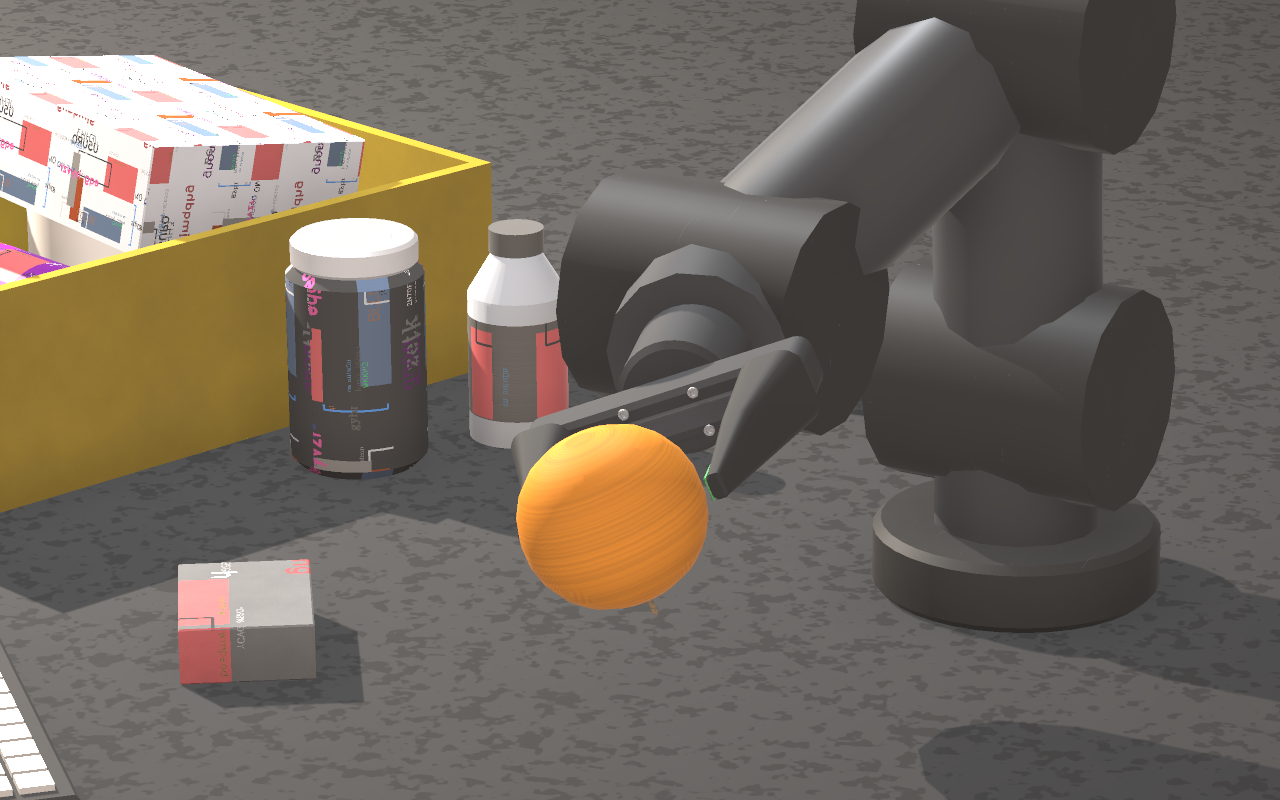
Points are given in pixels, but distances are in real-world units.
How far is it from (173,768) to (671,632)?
28.1 cm

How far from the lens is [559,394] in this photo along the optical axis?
2598mm

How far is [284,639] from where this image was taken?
7.468 feet

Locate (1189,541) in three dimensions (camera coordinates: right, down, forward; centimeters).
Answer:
(28.2, 7.3, 245.4)

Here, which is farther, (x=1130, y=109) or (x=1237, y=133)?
(x=1237, y=133)

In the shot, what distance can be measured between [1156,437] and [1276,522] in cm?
13.6

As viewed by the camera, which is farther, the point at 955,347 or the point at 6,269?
the point at 6,269

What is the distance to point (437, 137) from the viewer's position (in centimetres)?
318.4

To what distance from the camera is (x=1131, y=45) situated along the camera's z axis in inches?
89.42

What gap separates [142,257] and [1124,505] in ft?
1.76

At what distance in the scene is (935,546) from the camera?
2350 mm

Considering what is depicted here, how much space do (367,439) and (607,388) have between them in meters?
0.31

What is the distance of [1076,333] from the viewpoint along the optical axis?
7.548 feet

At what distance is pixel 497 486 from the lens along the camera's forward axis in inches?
99.95

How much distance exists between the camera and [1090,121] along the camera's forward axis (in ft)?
7.36

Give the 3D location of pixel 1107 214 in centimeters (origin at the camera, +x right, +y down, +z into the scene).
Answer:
(29.3, -11.6, 300.5)

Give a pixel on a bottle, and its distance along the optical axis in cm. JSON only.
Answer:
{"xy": [514, 336], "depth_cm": 257.4}

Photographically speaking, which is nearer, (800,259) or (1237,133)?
(800,259)

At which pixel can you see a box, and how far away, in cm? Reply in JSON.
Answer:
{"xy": [157, 149], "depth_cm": 255.7}
